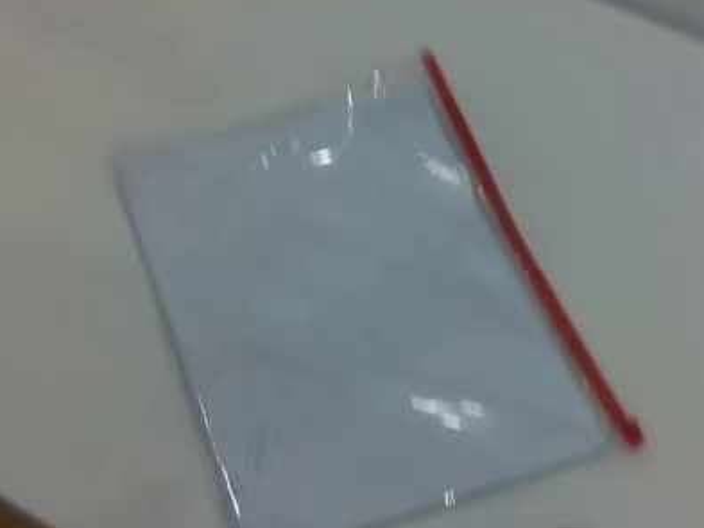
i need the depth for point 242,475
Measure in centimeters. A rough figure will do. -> Roughly 59 centimeters.
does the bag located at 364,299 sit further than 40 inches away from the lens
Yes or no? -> no
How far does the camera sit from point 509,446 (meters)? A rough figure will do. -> I'd estimate 0.60 meters.
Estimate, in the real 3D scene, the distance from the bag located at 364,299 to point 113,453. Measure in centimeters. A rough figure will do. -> Approximately 17 centimeters.
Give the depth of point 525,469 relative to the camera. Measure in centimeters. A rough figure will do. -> Roughly 59 centimeters.
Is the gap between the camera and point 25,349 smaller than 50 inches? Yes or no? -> yes
